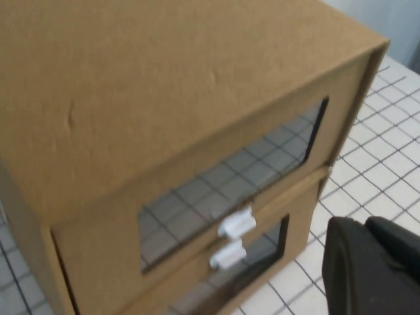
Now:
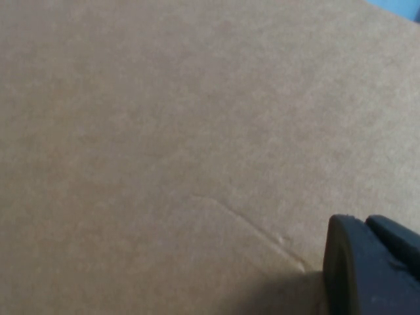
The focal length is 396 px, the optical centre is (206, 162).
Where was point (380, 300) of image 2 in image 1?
on the gripper
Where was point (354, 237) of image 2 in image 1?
on the gripper
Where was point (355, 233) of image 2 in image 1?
on the gripper
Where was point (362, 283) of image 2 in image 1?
on the gripper
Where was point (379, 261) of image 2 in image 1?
on the gripper
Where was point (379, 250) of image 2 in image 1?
on the gripper
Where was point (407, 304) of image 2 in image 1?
on the gripper
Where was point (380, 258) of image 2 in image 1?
on the gripper
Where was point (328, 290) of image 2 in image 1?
on the gripper
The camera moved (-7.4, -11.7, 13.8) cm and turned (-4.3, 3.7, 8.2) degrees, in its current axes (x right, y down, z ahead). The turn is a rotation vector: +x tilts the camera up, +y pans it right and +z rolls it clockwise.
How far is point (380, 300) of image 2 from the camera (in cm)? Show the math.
In image 1: it moves with the camera, so can't triangulate
Estimated depth ≈ 7.5 cm
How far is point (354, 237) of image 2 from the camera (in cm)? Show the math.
In image 1: it moves with the camera, so can't triangulate
Estimated depth ≈ 10.1 cm
